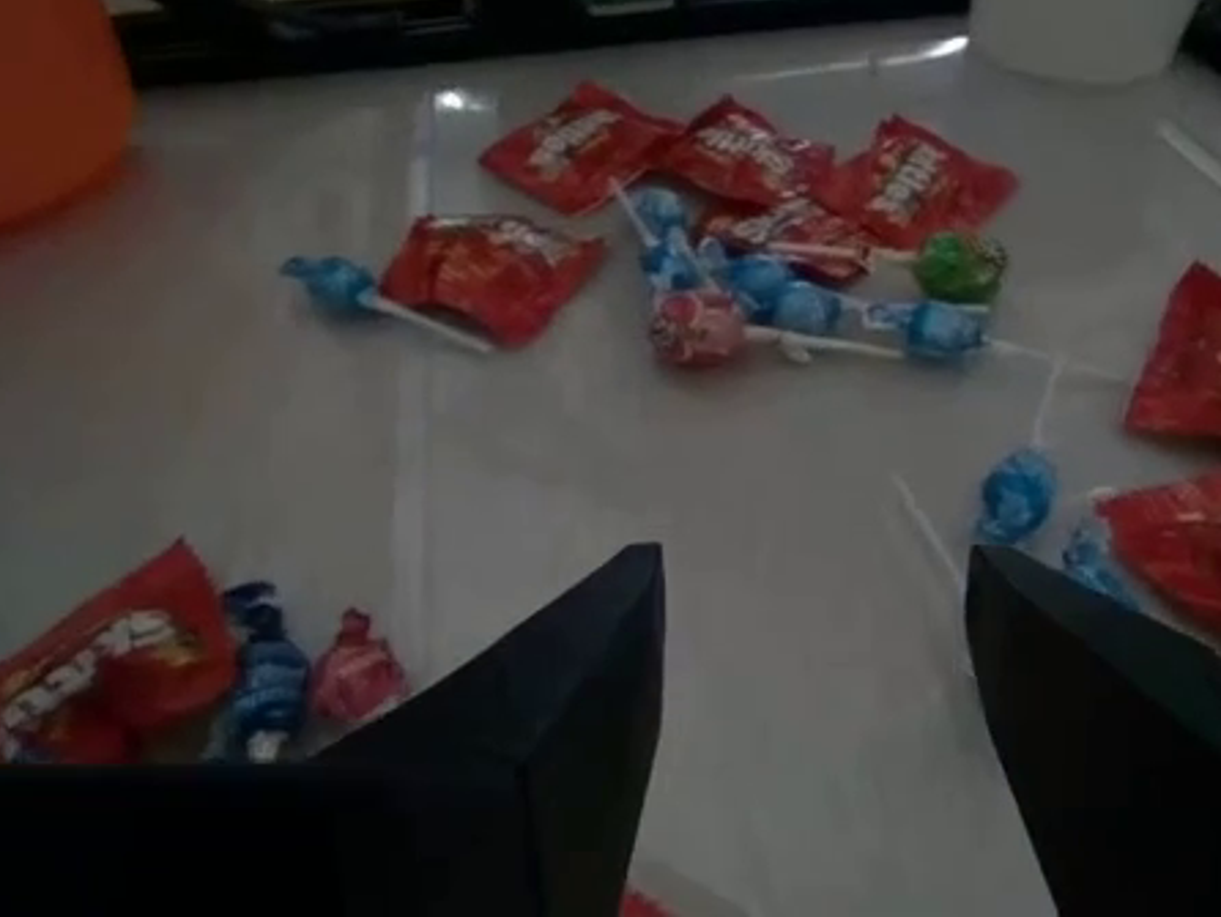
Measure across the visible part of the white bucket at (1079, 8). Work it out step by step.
Physical size ≈ 11.1 cm
Edge pixels: (973, 8), (1194, 8)
Size in the image = 1194 − 973 = 221 px
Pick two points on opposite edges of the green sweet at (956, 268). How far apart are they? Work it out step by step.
Physical size ≈ 3.3 cm
Edge pixels: (913, 268), (1006, 268)
Size in the image = 1006 − 913 = 93 px
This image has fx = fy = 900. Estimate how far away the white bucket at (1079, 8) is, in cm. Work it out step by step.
Distance = focal length × physical size ÷ size in the image = 900 × 11.1 ÷ 221 = 45.2 cm
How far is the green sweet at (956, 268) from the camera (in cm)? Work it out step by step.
Distance = focal length × physical size ÷ size in the image = 900 × 3.3 ÷ 93 = 31.9 cm
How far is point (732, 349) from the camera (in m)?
0.302
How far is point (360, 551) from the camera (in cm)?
25.4
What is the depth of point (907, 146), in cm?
38.8
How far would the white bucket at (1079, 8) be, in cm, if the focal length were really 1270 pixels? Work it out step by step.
Distance = focal length × physical size ÷ size in the image = 1270 × 11.1 ÷ 221 = 63.8 cm
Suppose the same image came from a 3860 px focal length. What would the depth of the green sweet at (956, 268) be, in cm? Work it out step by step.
Distance = focal length × physical size ÷ size in the image = 3860 × 3.3 ÷ 93 = 137.0 cm
